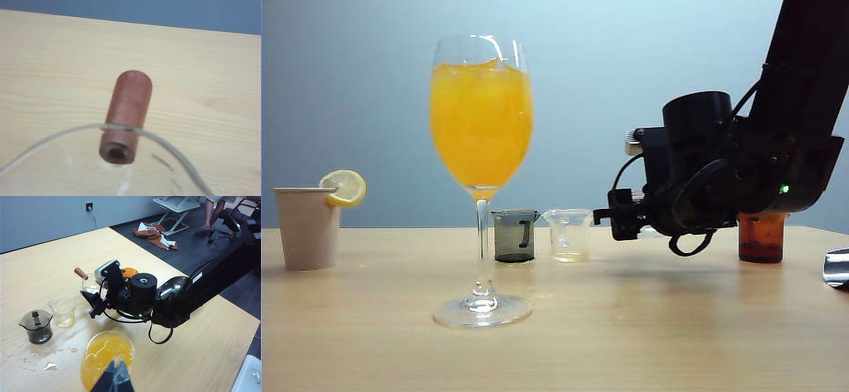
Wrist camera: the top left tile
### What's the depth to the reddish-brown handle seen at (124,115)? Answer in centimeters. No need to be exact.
around 10 centimeters

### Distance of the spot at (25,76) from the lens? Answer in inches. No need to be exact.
around 11 inches

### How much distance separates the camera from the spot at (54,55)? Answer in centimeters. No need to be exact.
around 31 centimeters

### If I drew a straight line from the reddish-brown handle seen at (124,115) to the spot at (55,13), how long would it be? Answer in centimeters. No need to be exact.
around 39 centimeters

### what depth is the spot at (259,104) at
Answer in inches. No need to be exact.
around 10 inches

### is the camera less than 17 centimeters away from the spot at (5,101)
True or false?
false

